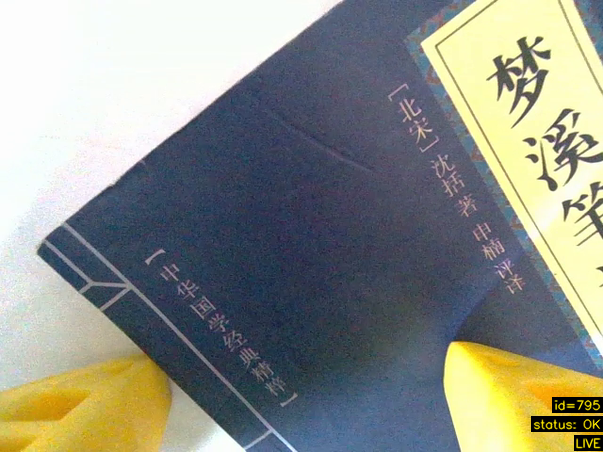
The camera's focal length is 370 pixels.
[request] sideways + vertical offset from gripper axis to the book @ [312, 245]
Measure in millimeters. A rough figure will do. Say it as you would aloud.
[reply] right by one millimetre / up by thirty-three millimetres
